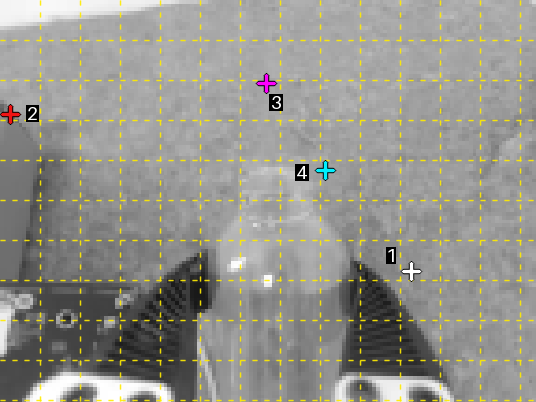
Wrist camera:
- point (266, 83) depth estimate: 36.5 centimeters.
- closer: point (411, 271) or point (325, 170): Point (411, 271).
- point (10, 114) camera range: 27.2 centimeters.
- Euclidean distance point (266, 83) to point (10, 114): 21.2 centimeters.
